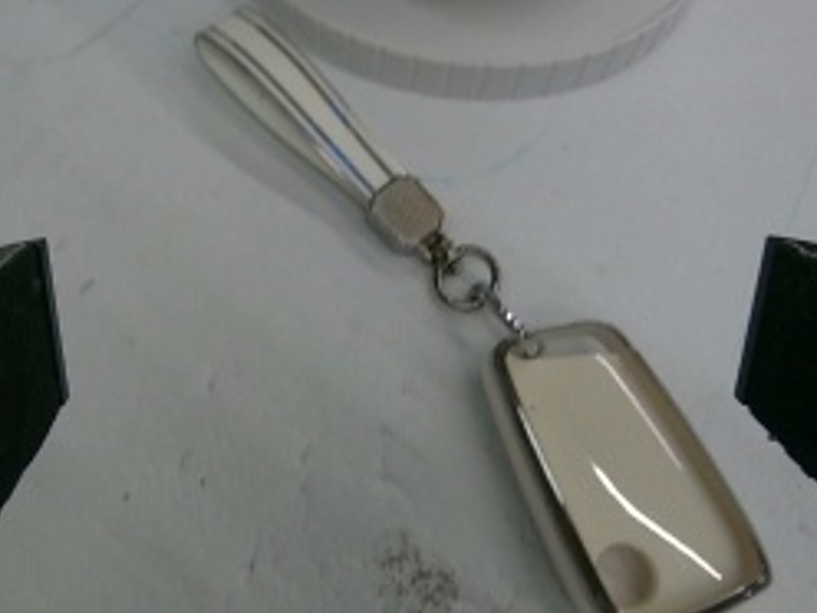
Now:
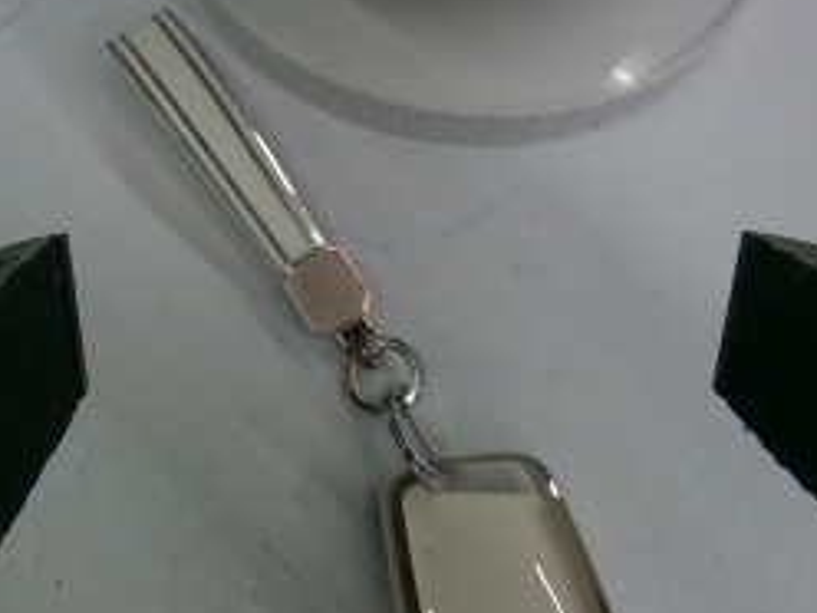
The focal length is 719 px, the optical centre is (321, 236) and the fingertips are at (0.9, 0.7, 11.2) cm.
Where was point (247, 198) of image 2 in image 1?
[333, 142]
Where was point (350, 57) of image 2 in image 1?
[399, 32]
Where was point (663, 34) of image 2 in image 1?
out of view
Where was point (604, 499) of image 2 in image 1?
[671, 361]
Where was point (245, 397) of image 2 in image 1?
[347, 310]
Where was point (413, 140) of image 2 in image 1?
[456, 99]
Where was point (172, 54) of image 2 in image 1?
[256, 35]
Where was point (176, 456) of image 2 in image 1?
[294, 364]
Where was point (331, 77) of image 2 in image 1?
[387, 47]
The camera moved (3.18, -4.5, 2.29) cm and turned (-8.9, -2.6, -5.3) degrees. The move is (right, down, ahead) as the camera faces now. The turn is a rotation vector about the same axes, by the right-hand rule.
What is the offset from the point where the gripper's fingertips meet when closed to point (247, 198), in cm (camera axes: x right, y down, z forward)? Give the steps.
In image 1: (333, 142)
Lens distortion: small
Without the rotation = (333, 142) rotated by (8.9, 2.6, 5.3) degrees = (381, 28)
Shift in y = 28 - 198 = -170 px
Pixels from centre = 28 - 236 = -208 px
Depth = (focal length * move down - pixels from centre * move ahead) / shift = (719 * (-4.5) - (-208) * 2.29) / (-170) = (-3235.5 - (-476.32)) / (-170) = -2759.18 / (-170) = 16.2 cm
Right of the camera = (x - centre x) * depth / focal length = (247 - 321) * 16.2 / 719 = -1.7 cm
Down from the camera = (y - centre y) * depth / focal length = (198 - 236) * 16.2 / 719 = -0.9 cm
Offset = (right, down, depth) - fingertips = (-1.7, -0.9, 16.2) - (0.9, 0.7, 11.2) = (-2.6, -1.6, 5.0) cm
Is that point where the fingertips would close? no
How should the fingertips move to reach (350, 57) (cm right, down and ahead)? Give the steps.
In image 1: (399, 32)
Lens distortion: small
Without the rotation = (399, 32) rotated by (8.9, 2.6, 5.3) degrees = (463, -87)
Shift in y = -87 - 57 = -144 px
Pixels from centre = -87 - 236 = -323 px
Depth = (focal length * move down - pixels from centre * move ahead) / shift = (719 * (-4.5) - (-323) * 2.29) / (-144) = (-3235.5 - (-739.67)) / (-144) = -2495.83 / (-144) = 17.3 cm
Right of the camera = (x - centre x) * depth / focal length = (350 - 321) * 17.3 / 719 = 0.7 cm
Down from the camera = (y - centre y) * depth / focal length = (57 - 236) * 17.3 / 719 = -4.3 cm
Offset = (right, down, depth) - fingertips = (0.7, -4.3, 17.3) - (0.9, 0.7, 11.2) = (-0.2, -5.0, 6.1) cm
Is that point where the fingertips would close? no
